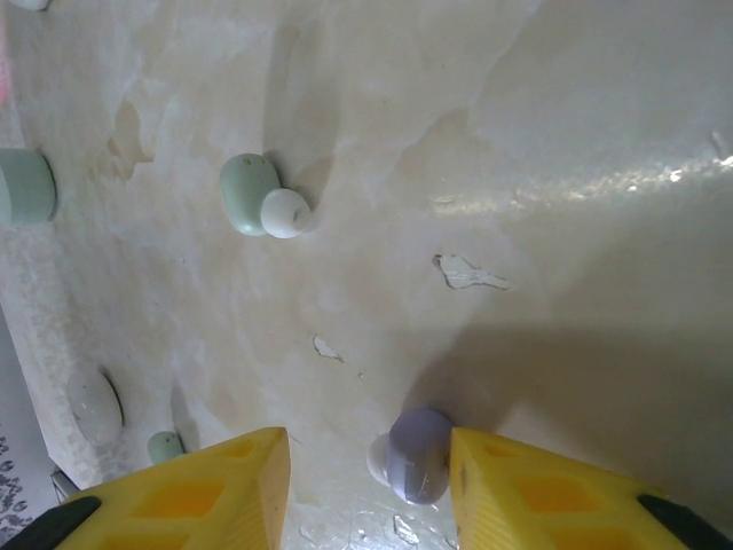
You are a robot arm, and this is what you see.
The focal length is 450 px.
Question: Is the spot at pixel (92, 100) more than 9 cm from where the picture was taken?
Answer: yep

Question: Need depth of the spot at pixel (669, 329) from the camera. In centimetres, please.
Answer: 6.7

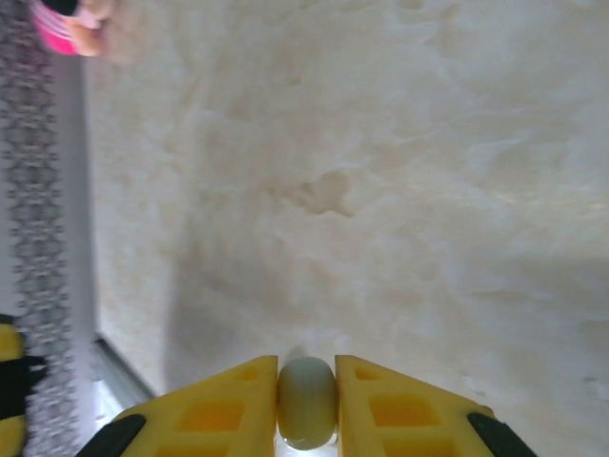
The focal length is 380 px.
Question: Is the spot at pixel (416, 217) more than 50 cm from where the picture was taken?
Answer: nope

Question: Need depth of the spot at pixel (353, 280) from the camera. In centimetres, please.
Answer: 22.3

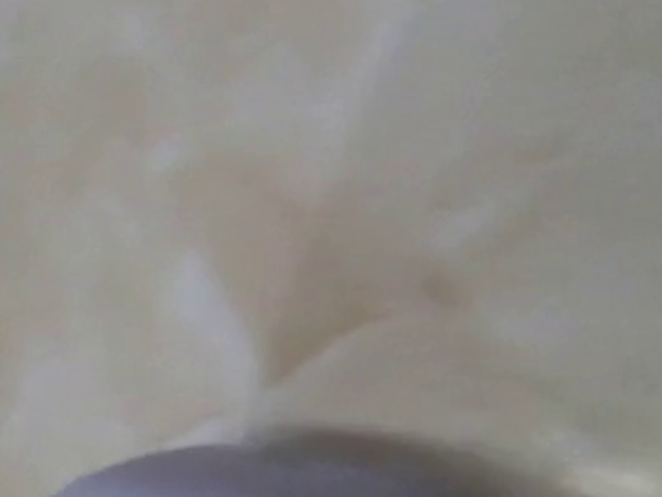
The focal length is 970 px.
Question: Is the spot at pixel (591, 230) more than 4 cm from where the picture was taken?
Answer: yep

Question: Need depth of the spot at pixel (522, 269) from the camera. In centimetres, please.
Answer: 10.8

